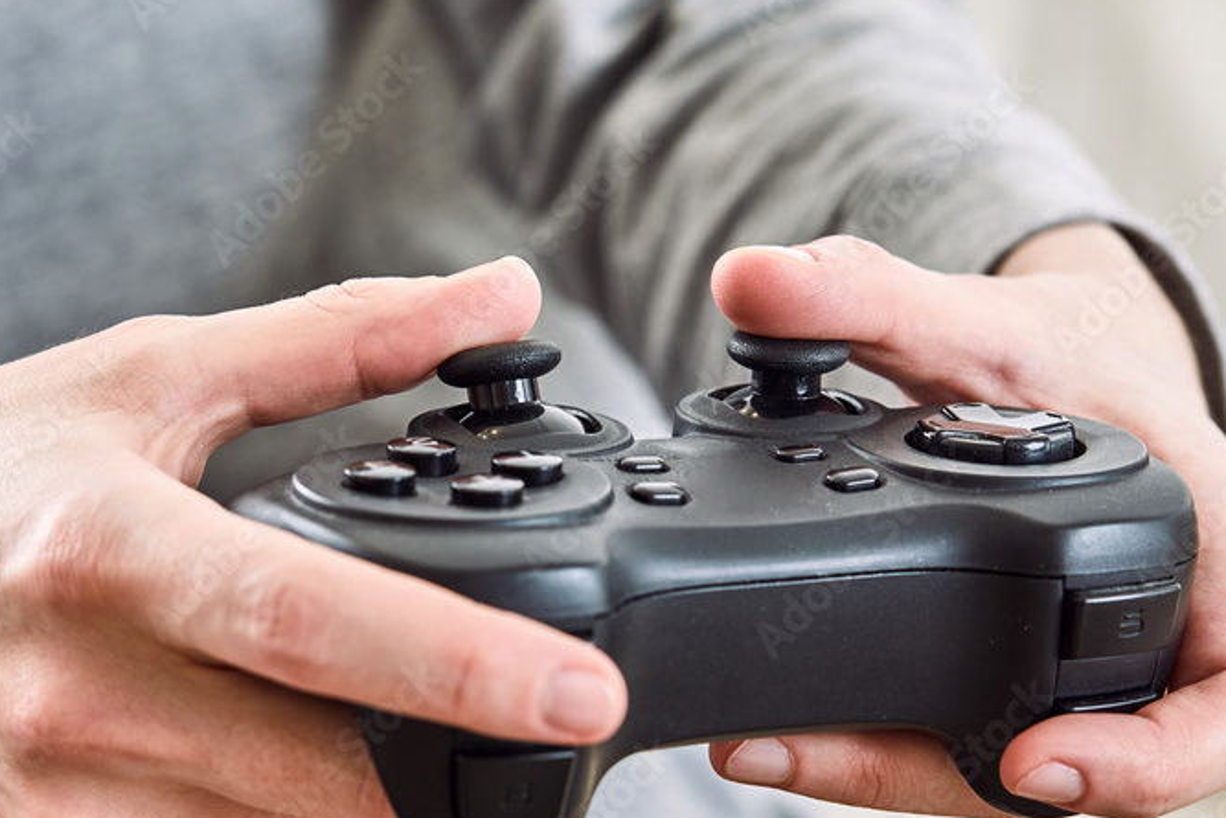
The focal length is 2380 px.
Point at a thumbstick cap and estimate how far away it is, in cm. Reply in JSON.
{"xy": [787, 353], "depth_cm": 38.5}
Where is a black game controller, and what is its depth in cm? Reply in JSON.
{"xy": [756, 576], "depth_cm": 34.3}
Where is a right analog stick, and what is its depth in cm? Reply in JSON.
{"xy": [785, 372], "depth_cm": 39.0}
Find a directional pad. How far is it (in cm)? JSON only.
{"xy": [995, 436], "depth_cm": 36.7}
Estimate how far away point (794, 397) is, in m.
0.393
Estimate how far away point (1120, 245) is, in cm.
44.1
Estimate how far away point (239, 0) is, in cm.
57.3
